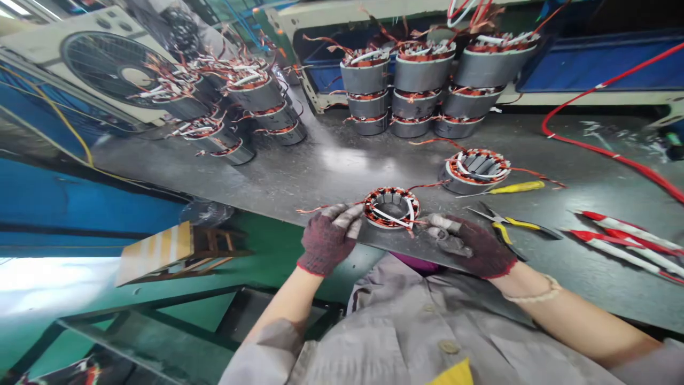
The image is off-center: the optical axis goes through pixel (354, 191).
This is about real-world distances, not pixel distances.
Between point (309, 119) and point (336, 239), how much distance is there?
26.45 inches

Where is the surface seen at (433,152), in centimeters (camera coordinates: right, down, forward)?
(23.0, -15.0, 49.0)

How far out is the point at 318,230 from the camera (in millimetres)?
261

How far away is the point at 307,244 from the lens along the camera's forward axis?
27.1 cm

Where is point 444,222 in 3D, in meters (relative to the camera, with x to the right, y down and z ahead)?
(0.146, 0.068, 0.274)

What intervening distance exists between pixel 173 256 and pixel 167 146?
0.70m

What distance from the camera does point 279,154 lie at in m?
0.61

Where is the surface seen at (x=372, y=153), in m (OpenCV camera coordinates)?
(0.058, -0.164, 0.545)

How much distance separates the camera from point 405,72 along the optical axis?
1.189 feet

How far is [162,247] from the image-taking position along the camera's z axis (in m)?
0.86

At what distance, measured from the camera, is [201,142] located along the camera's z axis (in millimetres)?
490

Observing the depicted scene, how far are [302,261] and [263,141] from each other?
628mm

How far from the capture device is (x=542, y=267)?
0.31 metres

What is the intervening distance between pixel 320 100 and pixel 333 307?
1248 millimetres

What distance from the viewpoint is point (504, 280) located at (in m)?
0.24

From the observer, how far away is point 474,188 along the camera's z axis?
41.1 centimetres

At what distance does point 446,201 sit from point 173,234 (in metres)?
1.33

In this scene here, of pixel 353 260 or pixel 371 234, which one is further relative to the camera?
pixel 353 260

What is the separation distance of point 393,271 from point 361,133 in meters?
0.57
